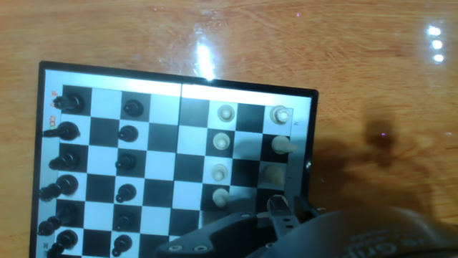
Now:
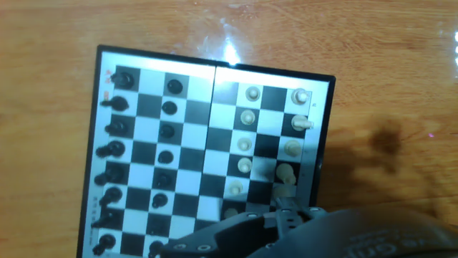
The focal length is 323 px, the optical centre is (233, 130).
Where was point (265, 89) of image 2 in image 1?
[240, 107]
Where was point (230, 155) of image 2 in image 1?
[204, 185]
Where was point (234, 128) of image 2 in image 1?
[206, 154]
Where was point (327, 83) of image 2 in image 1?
[309, 99]
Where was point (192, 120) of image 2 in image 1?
[156, 146]
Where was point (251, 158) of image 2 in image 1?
[228, 187]
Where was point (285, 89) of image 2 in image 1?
[263, 107]
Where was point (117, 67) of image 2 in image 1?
[64, 86]
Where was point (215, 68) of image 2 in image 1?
[181, 85]
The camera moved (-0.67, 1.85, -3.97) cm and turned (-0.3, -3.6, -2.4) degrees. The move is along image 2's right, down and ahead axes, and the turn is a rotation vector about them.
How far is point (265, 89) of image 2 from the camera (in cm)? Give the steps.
Match in image 1: (240, 107)
Lens distortion: small
Without the rotation = (240, 107) rotated by (0.3, 3.6, 2.4) degrees = (261, 106)
Shift in y = 106 - 89 = 17 px
Pixels from centre = 106 - 130 = -24 px
Depth = (focal length * move down - pixels from centre * move ahead) / shift = (323 * 1.85 - (-24) * (-3.97)) / 17 = (597.55 - 95.28) / 17 = 502.27 / 17 = 29.5 cm
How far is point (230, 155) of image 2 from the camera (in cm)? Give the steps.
Match in image 1: (204, 185)
Lens distortion: small
Without the rotation = (204, 185) rotated by (0.3, 3.6, 2.4) degrees = (222, 182)
Shift in y = 182 - 155 = 27 px
Pixels from centre = 182 - 130 = 52 px
Depth = (focal length * move down - pixels from centre * move ahead) / shift = (323 * 1.85 - 52 * (-3.97)) / 27 = (597.55 - (-206.44)) / 27 = 803.99 / 27 = 29.8 cm
